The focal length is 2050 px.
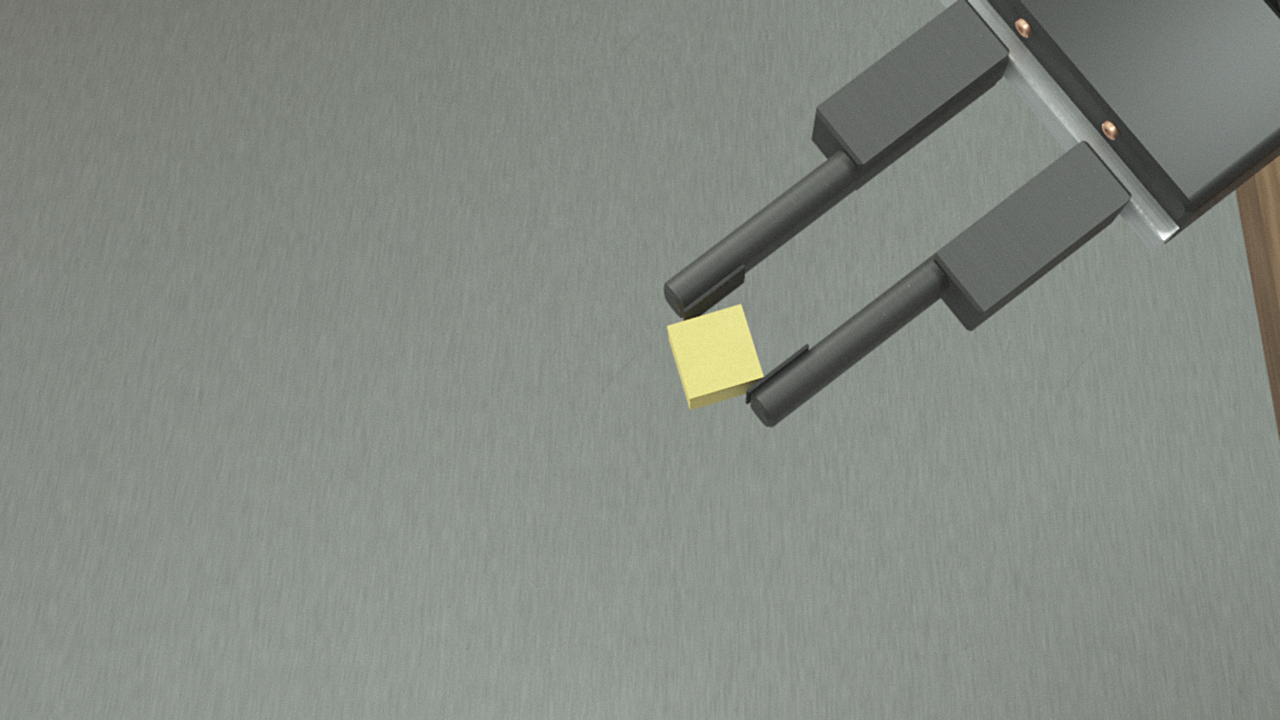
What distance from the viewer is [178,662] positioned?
1574mm

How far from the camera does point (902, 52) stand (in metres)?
0.520

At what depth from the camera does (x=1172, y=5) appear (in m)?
0.512

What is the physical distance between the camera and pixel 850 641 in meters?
1.549

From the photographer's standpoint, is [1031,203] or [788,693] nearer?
[1031,203]

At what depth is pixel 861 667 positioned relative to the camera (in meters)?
1.537

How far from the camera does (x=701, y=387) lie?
1.674ft

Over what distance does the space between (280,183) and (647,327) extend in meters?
0.373

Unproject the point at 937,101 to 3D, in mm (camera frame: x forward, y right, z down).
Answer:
(517, 75, -65)

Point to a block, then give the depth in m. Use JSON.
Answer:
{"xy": [715, 356], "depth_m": 0.511}

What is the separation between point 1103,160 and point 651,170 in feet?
4.320

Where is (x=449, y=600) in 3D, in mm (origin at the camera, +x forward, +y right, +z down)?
(1590, -148, 187)

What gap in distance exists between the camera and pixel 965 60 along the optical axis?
0.519 meters

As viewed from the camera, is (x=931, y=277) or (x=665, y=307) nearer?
(x=931, y=277)

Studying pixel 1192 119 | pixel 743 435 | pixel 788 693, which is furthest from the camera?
pixel 743 435

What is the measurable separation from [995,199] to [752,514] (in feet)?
1.248

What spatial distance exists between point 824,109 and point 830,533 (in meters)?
1.109

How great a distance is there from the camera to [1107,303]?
1.713 meters
